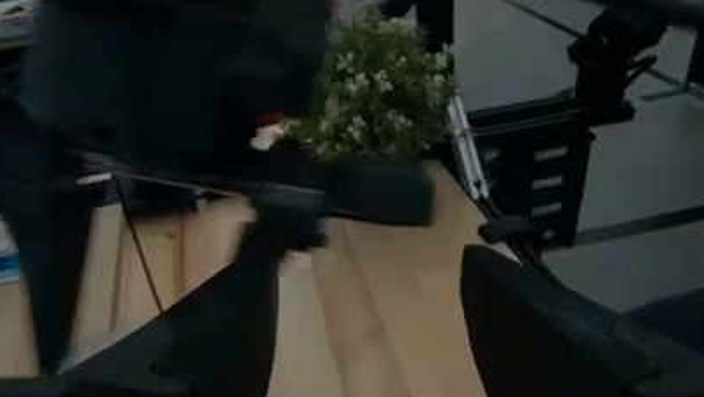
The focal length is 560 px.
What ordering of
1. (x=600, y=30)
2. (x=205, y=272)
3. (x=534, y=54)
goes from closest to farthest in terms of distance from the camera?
1. (x=205, y=272)
2. (x=600, y=30)
3. (x=534, y=54)

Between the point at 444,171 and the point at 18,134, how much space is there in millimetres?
598

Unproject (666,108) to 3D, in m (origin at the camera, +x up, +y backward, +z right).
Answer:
(0.426, -2.701, 1.488)

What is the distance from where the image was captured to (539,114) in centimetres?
79.7

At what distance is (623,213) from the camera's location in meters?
2.033

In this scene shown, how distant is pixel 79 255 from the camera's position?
0.193 meters

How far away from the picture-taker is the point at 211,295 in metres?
0.081

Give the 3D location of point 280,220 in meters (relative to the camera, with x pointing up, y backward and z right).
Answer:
(-0.007, -0.189, -0.024)

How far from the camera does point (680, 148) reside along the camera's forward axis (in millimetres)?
2376

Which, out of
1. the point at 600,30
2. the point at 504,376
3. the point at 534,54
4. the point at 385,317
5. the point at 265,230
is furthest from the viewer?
the point at 534,54

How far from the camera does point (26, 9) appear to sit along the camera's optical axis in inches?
85.28

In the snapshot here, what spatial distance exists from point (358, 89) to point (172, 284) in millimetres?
276

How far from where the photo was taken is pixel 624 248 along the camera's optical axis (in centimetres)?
187.7

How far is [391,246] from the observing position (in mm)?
605

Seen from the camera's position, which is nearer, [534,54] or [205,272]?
[205,272]

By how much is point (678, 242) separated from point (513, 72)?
1.536 metres

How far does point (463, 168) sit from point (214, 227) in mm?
307

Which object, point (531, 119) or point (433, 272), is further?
point (531, 119)

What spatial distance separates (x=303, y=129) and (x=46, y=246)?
401 millimetres

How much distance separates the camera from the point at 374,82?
521 millimetres

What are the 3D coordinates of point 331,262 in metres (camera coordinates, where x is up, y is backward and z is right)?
(-0.066, -0.590, -0.023)

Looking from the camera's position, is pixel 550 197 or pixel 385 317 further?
pixel 550 197

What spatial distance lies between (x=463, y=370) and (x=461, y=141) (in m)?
0.304
